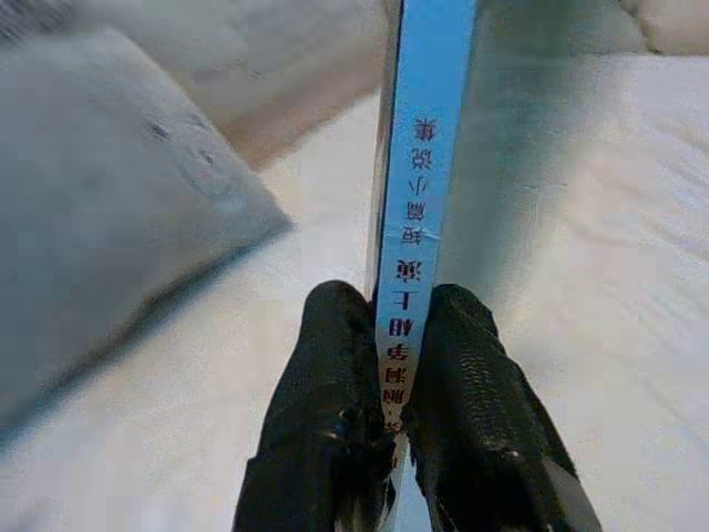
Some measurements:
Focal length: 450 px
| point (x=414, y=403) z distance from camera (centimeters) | 7.9 |
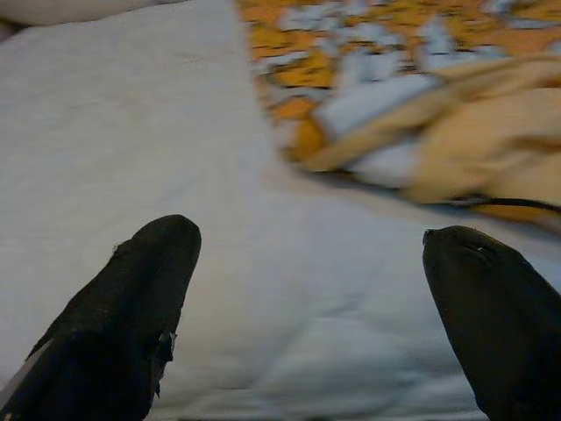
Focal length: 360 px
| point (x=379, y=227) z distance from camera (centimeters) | 33.9 |
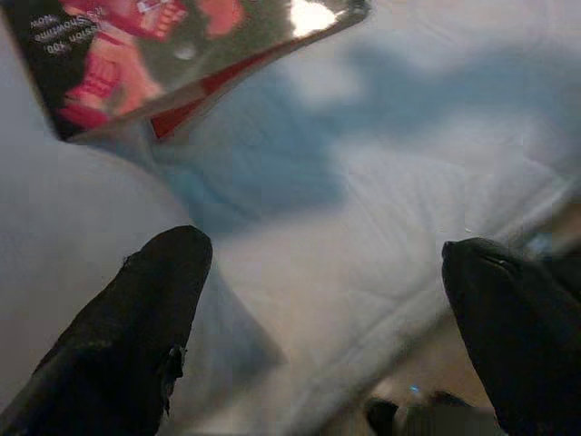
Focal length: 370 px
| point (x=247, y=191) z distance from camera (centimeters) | 30.4 |
